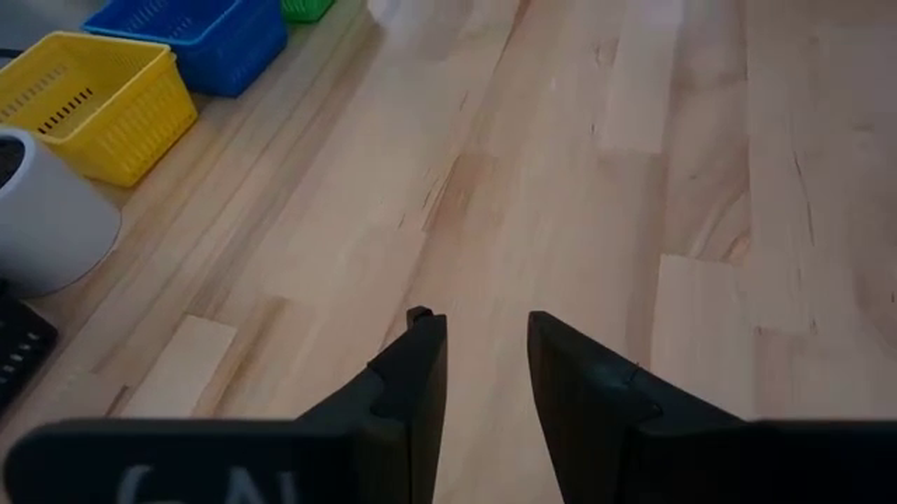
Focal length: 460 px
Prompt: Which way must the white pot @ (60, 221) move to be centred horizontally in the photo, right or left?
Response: right

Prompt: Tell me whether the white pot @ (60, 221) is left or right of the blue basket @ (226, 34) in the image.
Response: left

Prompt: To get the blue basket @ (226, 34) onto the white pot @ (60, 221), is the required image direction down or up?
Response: down

